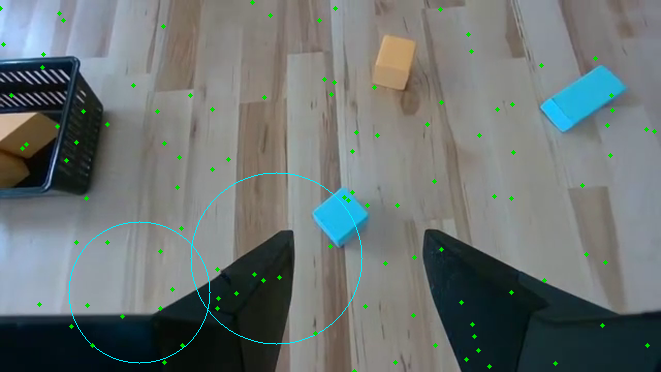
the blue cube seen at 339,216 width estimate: 0.033 m
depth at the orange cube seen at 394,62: 0.275 m
